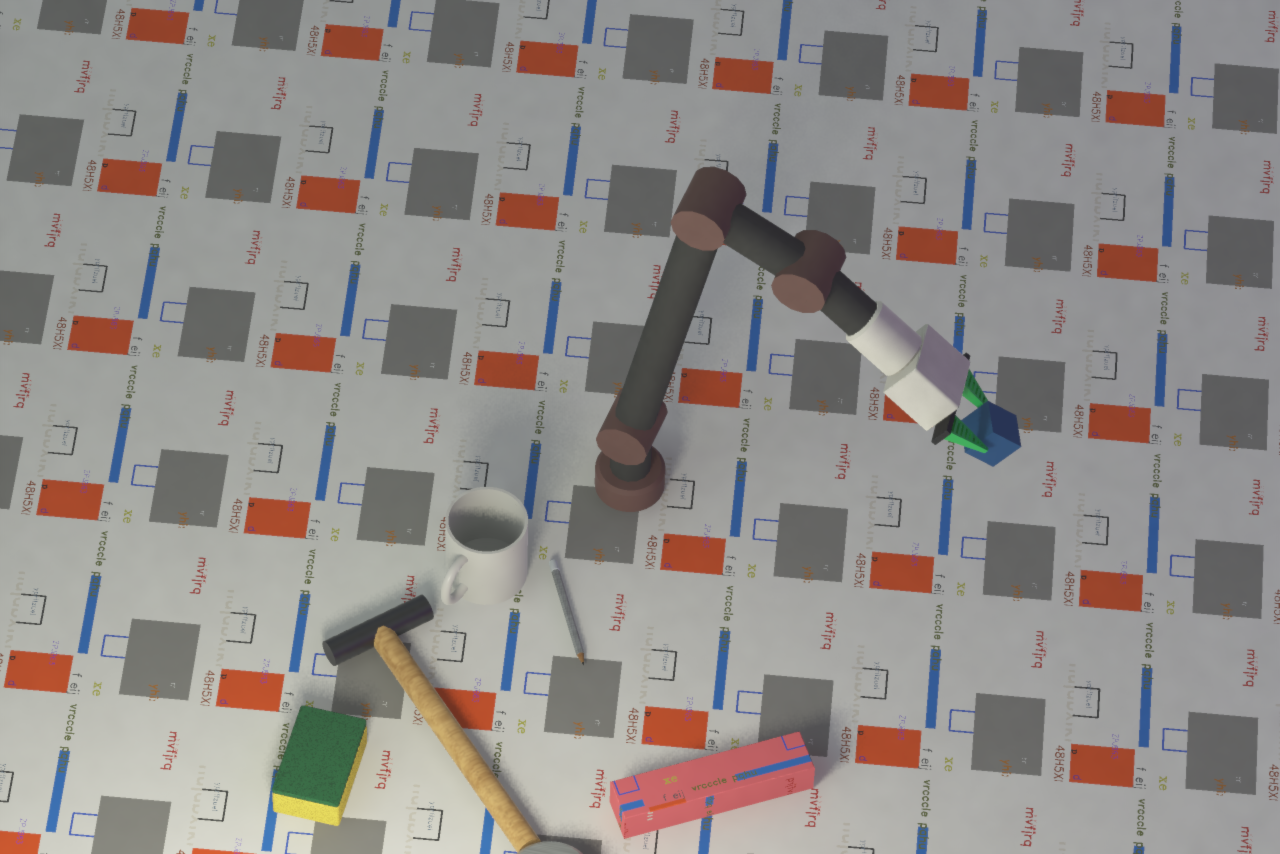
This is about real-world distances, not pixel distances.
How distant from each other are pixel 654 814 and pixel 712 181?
615 millimetres

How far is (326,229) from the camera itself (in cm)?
594.6

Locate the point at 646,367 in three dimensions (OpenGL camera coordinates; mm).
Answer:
(6, 57, -5560)

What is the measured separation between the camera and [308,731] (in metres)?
5.530

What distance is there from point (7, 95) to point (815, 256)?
1.080 m

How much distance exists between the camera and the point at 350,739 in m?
5.526

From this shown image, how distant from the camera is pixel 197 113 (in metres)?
6.034

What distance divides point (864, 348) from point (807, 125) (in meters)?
0.683

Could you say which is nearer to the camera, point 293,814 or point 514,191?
point 293,814

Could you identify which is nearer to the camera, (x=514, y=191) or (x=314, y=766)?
(x=314, y=766)

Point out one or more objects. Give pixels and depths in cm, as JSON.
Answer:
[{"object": "mug", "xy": [485, 547], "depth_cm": 570.7}, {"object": "box", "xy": [711, 785], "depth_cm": 550.7}]

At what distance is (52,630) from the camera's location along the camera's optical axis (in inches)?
222.07

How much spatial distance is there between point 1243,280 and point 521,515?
32.48 inches

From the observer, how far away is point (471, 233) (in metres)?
5.947

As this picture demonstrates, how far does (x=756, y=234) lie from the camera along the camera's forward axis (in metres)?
5.358

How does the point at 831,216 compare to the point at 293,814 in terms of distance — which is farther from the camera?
the point at 831,216

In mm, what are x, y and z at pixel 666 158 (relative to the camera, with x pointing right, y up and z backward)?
(28, 279, -6013)

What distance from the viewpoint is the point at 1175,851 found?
5.519 meters
